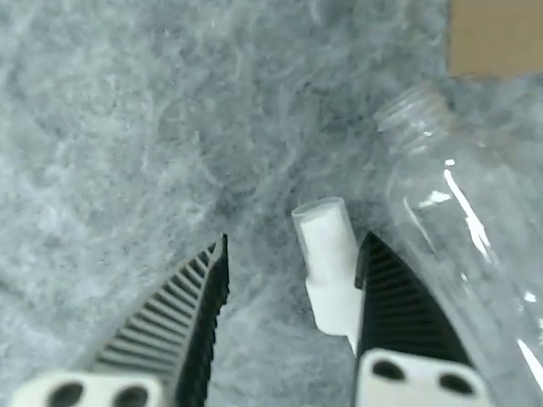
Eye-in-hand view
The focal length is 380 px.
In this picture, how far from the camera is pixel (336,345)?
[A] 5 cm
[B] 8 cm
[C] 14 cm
[C] 14 cm
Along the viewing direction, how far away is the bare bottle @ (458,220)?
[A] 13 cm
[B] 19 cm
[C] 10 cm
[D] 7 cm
[A] 13 cm
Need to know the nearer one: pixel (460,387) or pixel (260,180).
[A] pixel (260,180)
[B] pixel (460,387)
[B] pixel (460,387)
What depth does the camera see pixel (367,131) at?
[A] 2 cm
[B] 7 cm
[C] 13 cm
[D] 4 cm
[C] 13 cm
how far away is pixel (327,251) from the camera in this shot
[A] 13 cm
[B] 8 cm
[A] 13 cm
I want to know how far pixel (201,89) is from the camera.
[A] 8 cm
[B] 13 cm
[B] 13 cm
